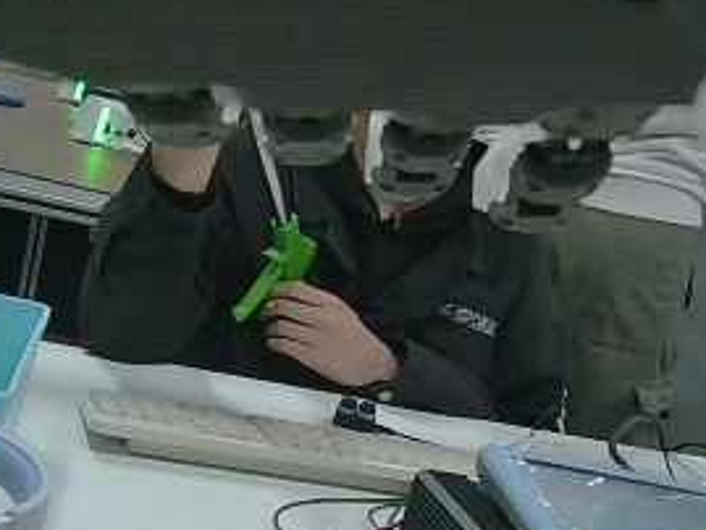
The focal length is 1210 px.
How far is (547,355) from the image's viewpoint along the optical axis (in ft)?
4.439

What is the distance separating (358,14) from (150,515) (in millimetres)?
788

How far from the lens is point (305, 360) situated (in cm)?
123.7

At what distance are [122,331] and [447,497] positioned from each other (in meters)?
0.432

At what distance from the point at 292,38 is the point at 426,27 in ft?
0.034

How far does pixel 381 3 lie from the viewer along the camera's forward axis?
0.302ft

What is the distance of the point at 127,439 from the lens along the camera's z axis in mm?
952

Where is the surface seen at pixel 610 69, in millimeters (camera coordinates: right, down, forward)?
(20, -15, 97)

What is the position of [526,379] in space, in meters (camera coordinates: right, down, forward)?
(0.191, 0.127, 1.344)

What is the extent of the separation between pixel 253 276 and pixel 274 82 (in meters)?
1.194

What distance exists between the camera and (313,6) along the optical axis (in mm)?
93

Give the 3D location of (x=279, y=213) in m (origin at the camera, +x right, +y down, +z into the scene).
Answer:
(-0.077, -0.052, 1.274)

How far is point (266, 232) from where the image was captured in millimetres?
1287

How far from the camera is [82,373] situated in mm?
1117

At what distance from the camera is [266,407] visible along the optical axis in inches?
45.63

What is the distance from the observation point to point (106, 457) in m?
0.927
